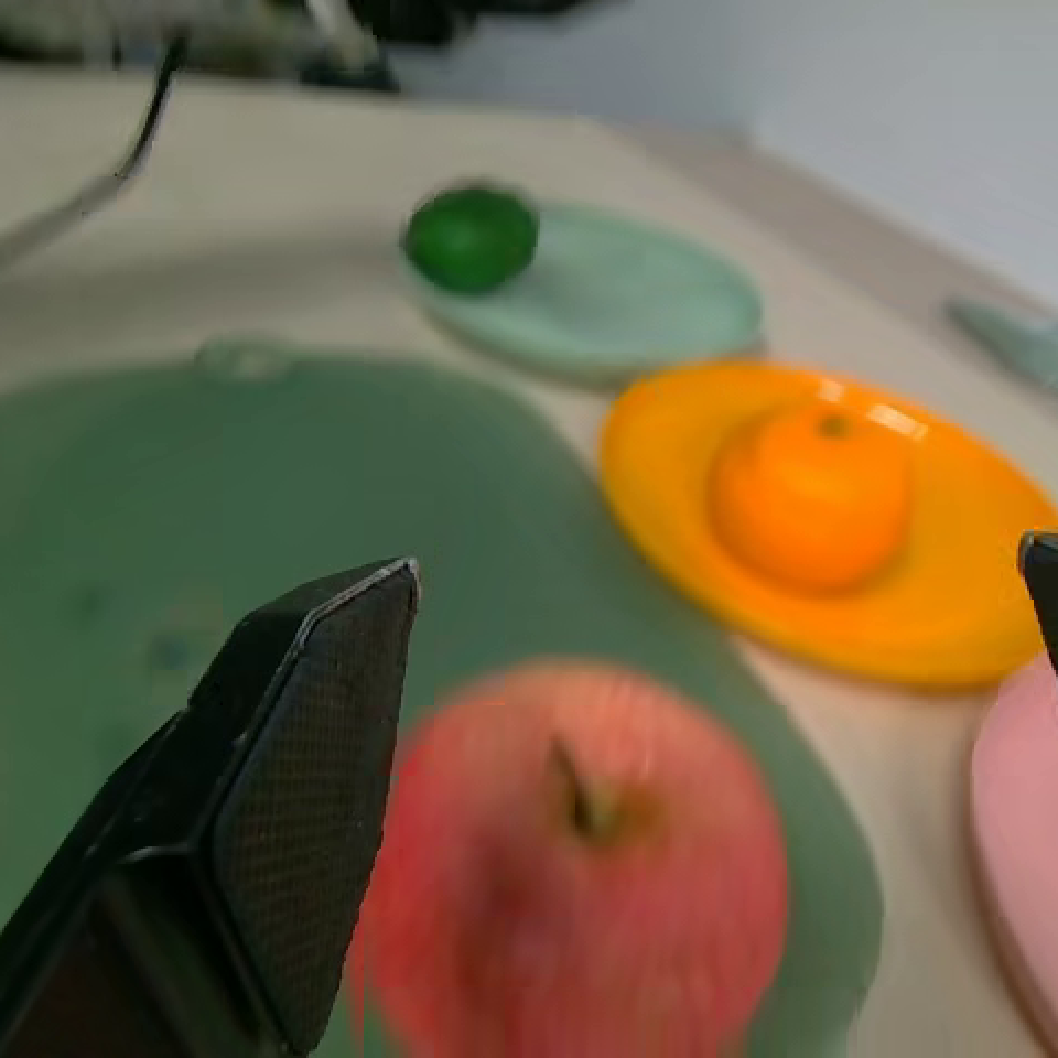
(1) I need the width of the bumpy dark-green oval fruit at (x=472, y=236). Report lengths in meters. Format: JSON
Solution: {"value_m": 0.065}
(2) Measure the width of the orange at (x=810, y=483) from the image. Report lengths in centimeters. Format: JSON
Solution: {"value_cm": 7.4}
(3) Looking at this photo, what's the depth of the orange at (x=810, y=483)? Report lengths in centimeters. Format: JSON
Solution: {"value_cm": 31.0}
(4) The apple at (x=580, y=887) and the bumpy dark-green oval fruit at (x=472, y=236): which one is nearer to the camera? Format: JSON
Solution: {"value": "apple"}
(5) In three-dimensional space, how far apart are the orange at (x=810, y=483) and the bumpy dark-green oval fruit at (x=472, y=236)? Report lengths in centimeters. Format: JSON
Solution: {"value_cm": 23.5}
